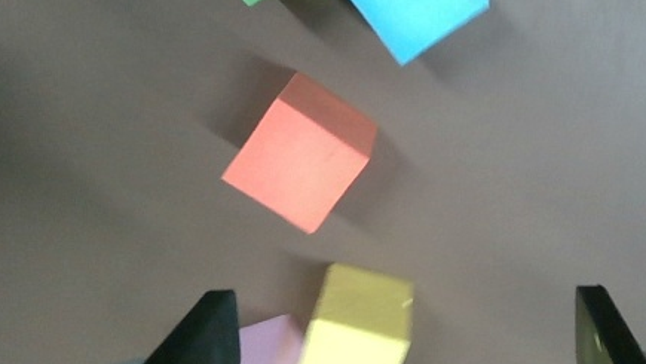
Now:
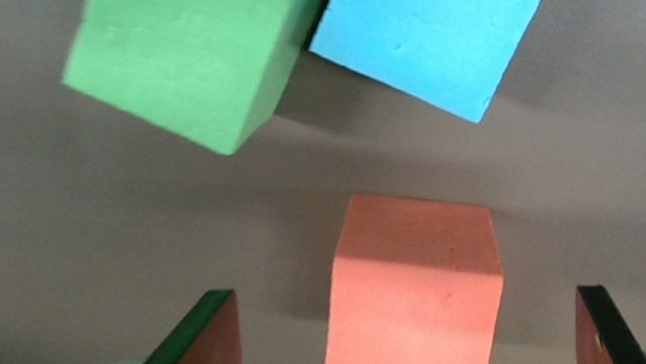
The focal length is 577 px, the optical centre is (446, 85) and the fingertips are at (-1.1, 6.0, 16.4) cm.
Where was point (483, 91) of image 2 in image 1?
[414, 49]
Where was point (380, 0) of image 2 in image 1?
out of view
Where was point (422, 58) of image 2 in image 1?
[390, 12]
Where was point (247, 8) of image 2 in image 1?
out of view
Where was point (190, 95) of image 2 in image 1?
out of view
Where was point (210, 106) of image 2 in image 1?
out of view
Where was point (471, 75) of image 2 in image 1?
[412, 37]
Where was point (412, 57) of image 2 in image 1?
[385, 7]
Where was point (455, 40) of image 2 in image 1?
[413, 12]
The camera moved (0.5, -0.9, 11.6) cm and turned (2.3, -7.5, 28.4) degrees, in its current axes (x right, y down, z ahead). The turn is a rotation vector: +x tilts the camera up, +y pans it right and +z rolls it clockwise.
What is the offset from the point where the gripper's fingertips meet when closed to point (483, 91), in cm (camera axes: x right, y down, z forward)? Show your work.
Same point in image 1: (414, 49)
Lens distortion: small
With the camera's turn undone = (414, 49) rotated by (-2.3, 7.5, -28.4) degrees = (479, 72)
Shift in y = 72 − 91 = -19 px
Pixels from centre = 72 − 85 = -13 px
Depth = (focal length × move down − pixels from centre × move ahead) ÷ shift = (577 × (-0.9) − (-13) × 11.6) ÷ (-19) = (-519.3 − (-150.8)) ÷ (-19) = -368.5 ÷ (-19) = 19.4 cm
Right of the camera = (x − centre x) × depth ÷ focal length = (483 − 446) × 19.4 ÷ 577 = 1.2 cm
Down from the camera = (y − centre y) × depth ÷ focal length = (91 − 85) × 19.4 ÷ 577 = 0.2 cm
From the fingertips = (right, down, depth) − fingertips = (1.2, 0.2, 19.4) − (-1.1, 6.0, 16.4) = (2.3, -5.8, 3.0) cm
If I closed now, would that point be between the fingertips? no
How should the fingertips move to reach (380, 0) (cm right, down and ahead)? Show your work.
Same point in image 1: out of view, so can't triangulate
Depth ≈ 18.4 cm
Right of the camera = (x − centre x) × depth ÷ focal length = (380 − 446) × 18.4 ÷ 577 = -2.1 cm
Down from the camera = (y − centre y) × depth ÷ focal length = (0 − 85) × 18.4 ÷ 577 = -2.7 cm
From the fingertips = (right, down, depth) − fingertips = (-2.1, -2.7, 18.4) − (-1.1, 6.0, 16.4) = (-1.0, -8.7, 2.0) cm
If I closed now, would that point be between the fingertips? no
